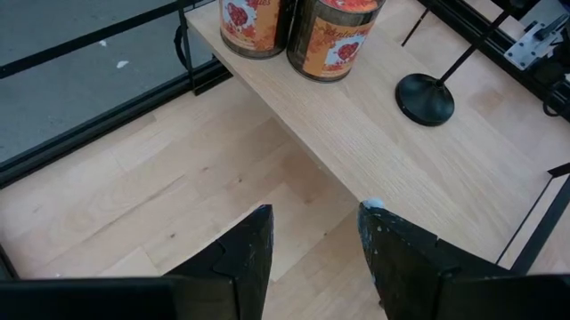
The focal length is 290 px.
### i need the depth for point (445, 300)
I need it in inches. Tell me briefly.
Measured from the camera, point (445, 300) is 2.2in away.

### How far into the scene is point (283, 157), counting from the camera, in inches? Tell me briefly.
Point (283, 157) is at a depth of 17.0in.

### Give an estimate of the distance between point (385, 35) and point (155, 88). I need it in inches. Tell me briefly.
Measured point to point, point (385, 35) and point (155, 88) are 13.1in apart.

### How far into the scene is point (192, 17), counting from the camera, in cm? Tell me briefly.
Seen from the camera, point (192, 17) lies at a depth of 32.1cm.

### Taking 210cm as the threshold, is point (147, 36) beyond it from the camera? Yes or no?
no

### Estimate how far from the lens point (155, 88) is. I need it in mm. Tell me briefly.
The depth of point (155, 88) is 431mm.

